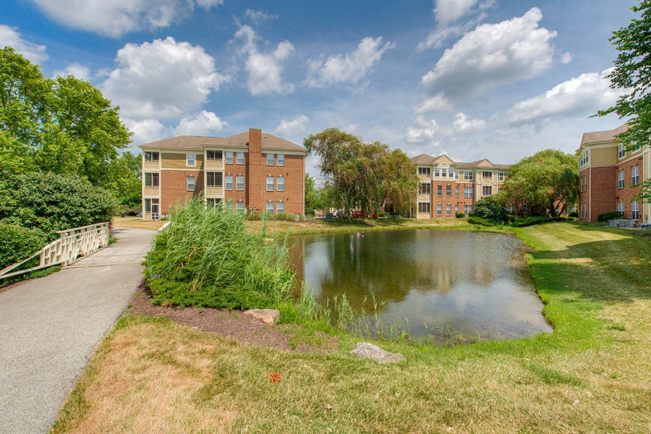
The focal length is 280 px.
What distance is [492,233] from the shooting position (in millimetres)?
30156

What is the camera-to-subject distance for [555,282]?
10.0 meters

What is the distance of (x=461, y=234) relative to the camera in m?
29.6

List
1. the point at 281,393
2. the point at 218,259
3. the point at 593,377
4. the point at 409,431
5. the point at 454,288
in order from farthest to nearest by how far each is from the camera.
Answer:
the point at 454,288
the point at 218,259
the point at 593,377
the point at 281,393
the point at 409,431

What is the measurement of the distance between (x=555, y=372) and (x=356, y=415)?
3.22 meters

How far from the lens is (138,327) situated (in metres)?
4.79

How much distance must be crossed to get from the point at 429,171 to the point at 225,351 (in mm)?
49142

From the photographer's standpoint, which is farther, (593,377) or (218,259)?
(218,259)

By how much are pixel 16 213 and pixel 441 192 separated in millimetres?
49407

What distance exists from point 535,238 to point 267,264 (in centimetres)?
2426

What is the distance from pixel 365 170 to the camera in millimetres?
34812

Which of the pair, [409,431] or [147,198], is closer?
[409,431]

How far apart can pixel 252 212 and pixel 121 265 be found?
196 inches

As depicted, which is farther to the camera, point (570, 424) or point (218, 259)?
point (218, 259)

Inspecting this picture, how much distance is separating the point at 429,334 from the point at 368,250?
41.7 feet

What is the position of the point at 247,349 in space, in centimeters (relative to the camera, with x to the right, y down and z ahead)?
(-121, 204, 435)

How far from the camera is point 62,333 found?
15.1 feet

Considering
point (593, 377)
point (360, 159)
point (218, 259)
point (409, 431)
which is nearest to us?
point (409, 431)

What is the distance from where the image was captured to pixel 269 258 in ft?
26.9

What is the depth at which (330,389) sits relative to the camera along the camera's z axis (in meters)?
3.43

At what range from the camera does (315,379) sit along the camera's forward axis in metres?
3.64

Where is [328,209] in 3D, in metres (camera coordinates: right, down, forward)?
(0.61, -1.83, 68.00)

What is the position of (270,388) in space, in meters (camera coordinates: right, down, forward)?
(-0.66, 2.05, 3.38)
